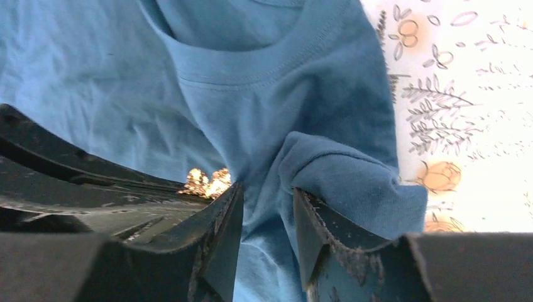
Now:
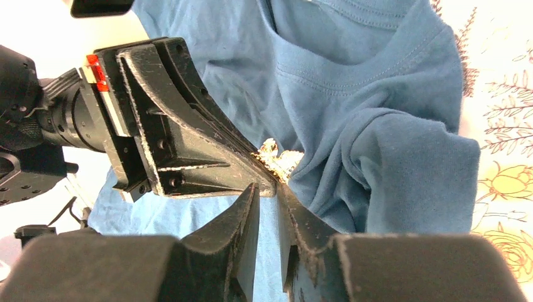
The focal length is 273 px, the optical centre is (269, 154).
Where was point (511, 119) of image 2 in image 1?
[430, 121]
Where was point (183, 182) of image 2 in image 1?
hidden
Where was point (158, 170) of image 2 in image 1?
hidden
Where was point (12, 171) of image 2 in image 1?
out of view
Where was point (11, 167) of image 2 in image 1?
out of view
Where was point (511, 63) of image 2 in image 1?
[423, 69]
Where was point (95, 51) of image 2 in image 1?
out of view
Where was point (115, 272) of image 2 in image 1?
on the gripper
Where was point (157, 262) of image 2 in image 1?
on the gripper
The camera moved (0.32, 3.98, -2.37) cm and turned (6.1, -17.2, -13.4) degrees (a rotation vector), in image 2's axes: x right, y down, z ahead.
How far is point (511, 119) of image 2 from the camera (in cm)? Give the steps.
Same point in image 1: (430, 121)
Lens distortion: small
Corrected for the turn = (430, 121) rotated by (-6.1, 17.2, 13.4) degrees = (570, 205)
Shift in y = 205 - 119 = 86 px
Pixels from centre = 205 - 154 = 51 px
Depth = (focal length * move down - pixels from centre * move ahead) / shift = (273 * 3.98 - 51 * (-2.37)) / 86 = (1086.54 - (-120.87)) / 86 = 1207.41 / 86 = 14.0 cm
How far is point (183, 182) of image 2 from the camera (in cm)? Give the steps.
Same point in image 1: hidden, so can't triangulate
Estimated depth: about 19.8 cm
